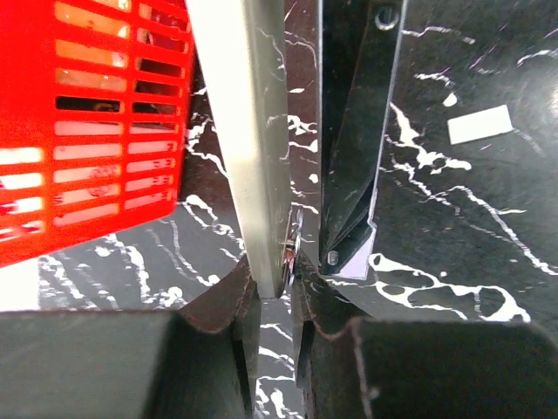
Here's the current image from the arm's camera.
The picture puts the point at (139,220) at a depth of 27.1 cm.
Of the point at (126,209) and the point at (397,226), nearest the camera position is the point at (397,226).
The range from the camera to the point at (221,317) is 7.5 cm.
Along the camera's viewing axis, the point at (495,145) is 16.4 cm out.
